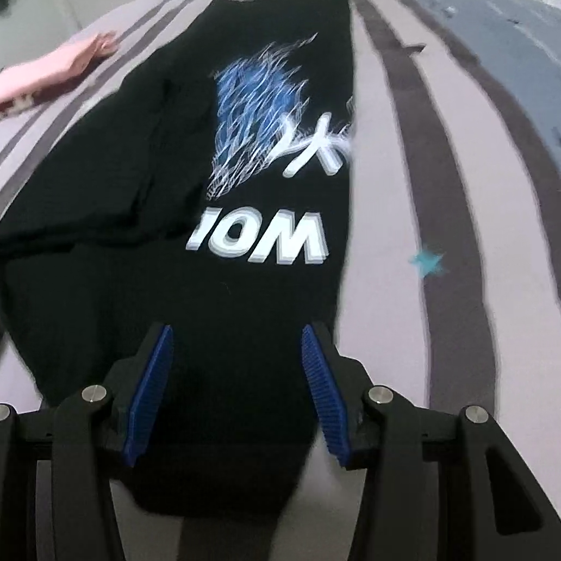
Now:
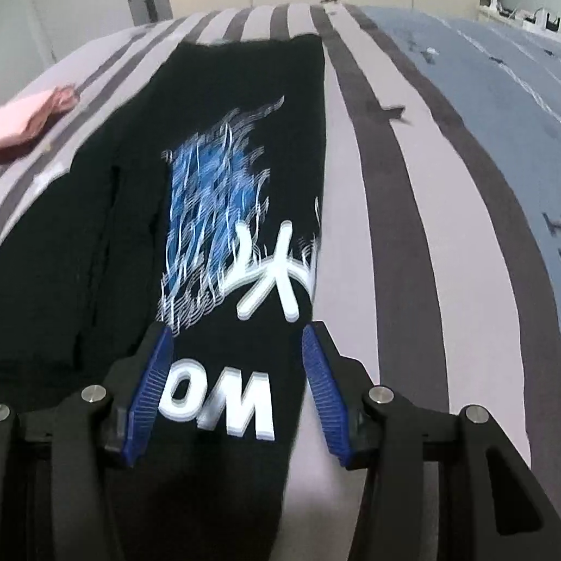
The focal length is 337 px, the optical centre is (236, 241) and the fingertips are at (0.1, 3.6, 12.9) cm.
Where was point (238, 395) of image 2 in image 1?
[289, 232]
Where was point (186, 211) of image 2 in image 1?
[234, 109]
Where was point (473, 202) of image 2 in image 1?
[490, 114]
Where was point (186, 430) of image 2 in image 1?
[236, 271]
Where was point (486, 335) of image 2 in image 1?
[509, 205]
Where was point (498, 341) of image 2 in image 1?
[520, 213]
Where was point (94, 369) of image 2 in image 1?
[150, 222]
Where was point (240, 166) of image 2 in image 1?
[281, 78]
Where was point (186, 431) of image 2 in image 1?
[236, 273]
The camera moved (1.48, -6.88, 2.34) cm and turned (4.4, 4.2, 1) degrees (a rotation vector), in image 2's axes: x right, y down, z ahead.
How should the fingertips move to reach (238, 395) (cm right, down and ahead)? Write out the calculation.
Match in image 1: (289, 232)
Lens distortion: too large to triangulate
Depth by eye ≈ 15.7 cm
Right of the camera ≈ 0.1 cm
Down from the camera ≈ 7.7 cm
Offset = (right, down, depth) - fingertips = (0.1, 7.7, 15.7) - (0.1, 3.6, 12.9) = (0.0, 4.1, 2.8) cm
Between the fingers? no
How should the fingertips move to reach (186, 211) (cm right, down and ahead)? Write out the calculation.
Match in image 1: (234, 109)
Lens distortion: too large to triangulate
Depth by eye ≈ 25.7 cm
Right of the camera = (x - centre x) · depth / focal length = (186 - 236) · 25.7 / 337 = -3.8 cm
Down from the camera = (y - centre y) · depth / focal length = (211 - 241) · 25.7 / 337 = -2.3 cm
Offset = (right, down, depth) - fingertips = (-3.8, -2.3, 25.7) - (0.1, 3.6, 12.9) = (-3.9, -5.9, 12.8) cm
Between the fingers? no
